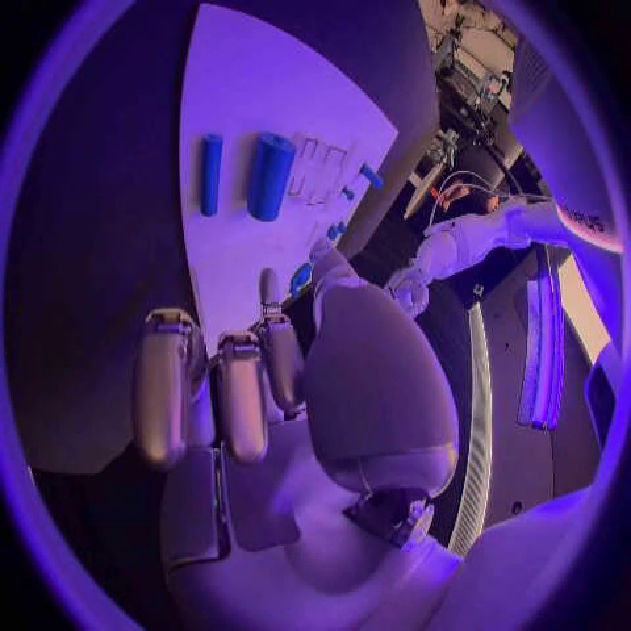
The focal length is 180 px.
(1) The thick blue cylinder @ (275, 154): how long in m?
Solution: 0.060 m.
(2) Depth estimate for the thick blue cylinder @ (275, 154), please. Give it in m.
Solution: 0.111 m.
